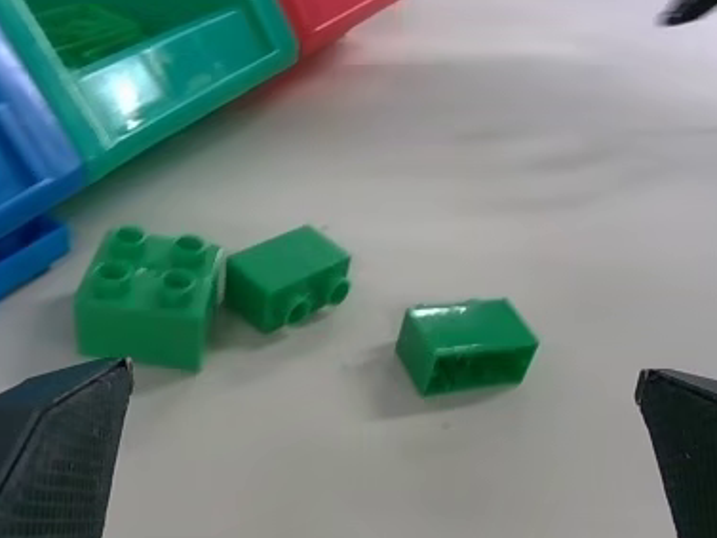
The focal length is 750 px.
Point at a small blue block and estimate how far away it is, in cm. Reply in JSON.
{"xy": [10, 263], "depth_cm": 19.3}
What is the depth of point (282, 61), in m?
0.267
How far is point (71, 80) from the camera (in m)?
0.196
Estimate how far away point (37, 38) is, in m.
0.189
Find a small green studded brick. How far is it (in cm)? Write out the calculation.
Pixel: (149, 289)
Opposite edges: (80, 287), (214, 306)
Apparent size = sqrt((214 - 80)^2 + (306 - 287)^2) = 135 px
Real size ≈ 3.2 cm
Depth = focal length * real size / apparent size = 750 * 3.2 / 135 = 17.8 cm
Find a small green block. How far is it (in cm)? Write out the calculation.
Pixel: (474, 343)
Opposite edges: (398, 354), (536, 338)
Apparent size = sqrt((536 - 398)^2 + (354 - 338)^2) = 139 px
Real size ≈ 3.6 cm
Depth = focal length * real size / apparent size = 750 * 3.6 / 139 = 19.4 cm
